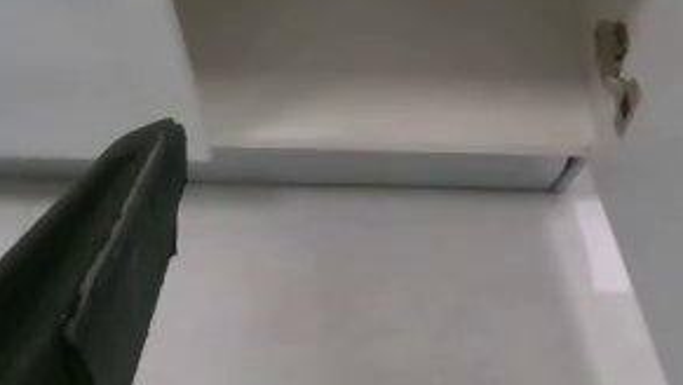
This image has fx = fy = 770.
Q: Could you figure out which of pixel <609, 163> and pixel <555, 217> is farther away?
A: Pixel <555, 217>
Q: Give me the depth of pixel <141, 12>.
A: 24.9 inches
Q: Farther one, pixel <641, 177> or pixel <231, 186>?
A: Pixel <231, 186>
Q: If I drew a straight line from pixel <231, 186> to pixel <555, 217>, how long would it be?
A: 13.4 inches
